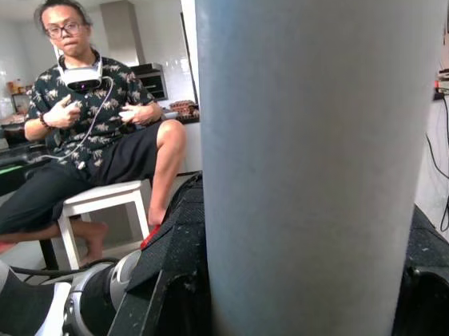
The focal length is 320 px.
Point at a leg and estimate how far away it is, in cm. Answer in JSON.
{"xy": [311, 145], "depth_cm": 5.0}
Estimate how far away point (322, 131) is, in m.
0.050
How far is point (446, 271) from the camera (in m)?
0.060
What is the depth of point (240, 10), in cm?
4.9
